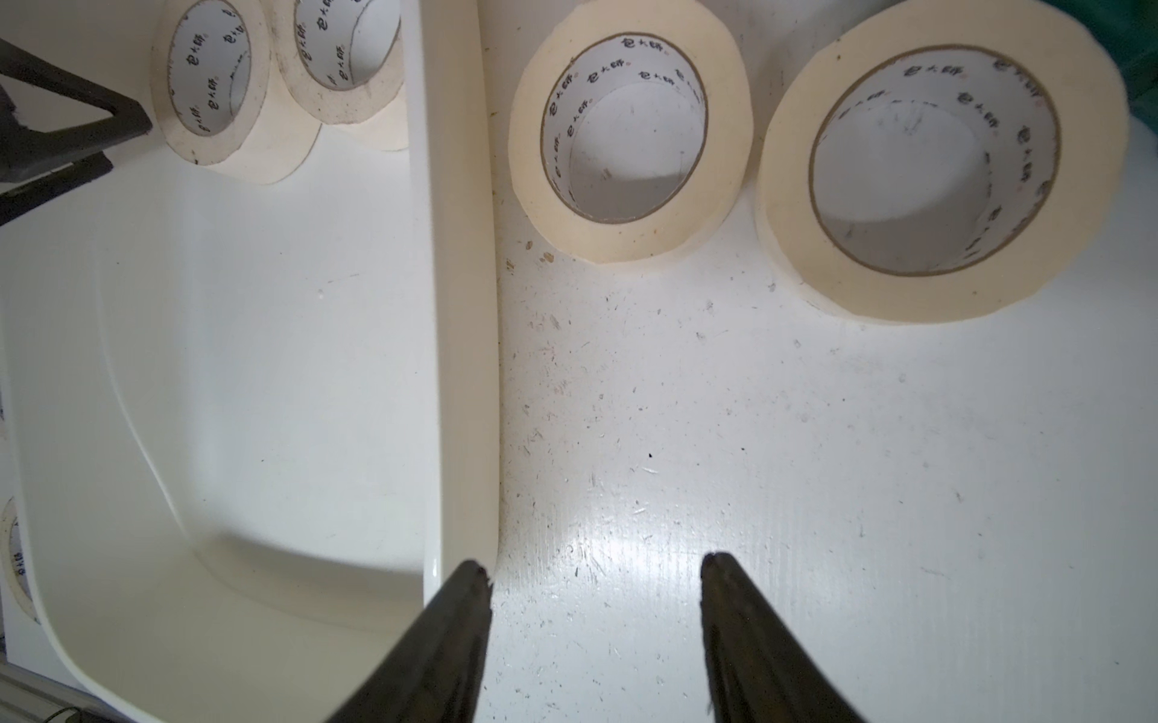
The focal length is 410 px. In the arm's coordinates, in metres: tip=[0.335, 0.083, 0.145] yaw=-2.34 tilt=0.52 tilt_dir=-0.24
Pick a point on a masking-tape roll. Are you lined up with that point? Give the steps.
Masking-tape roll: pixel (211, 134)
Going straight down, the gripper lands at: (662, 449)
Error right in the image ≈ -0.310 m
Error up in the image ≈ 0.189 m
Image right, in the arm's axes = (cos(yaw), sin(yaw)) = (cos(-2.34), sin(-2.34)) = (-0.696, -0.718)
Image up, in the arm's axes = (-sin(yaw), cos(yaw)) = (0.718, -0.696)
Move = error right × image right + error up × image up = -0.310 × (-0.696, -0.718) + 0.189 × (0.718, -0.696) = (0.351, 0.091) m
Goal = tip + move = (0.335, 0.083) + (0.351, 0.091) = (0.686, 0.174) m
Distance to move = √(0.351² + 0.091²) = 0.363 m
Lined up (within 0.02 m)? 0.363 ≥ 0.02, so no
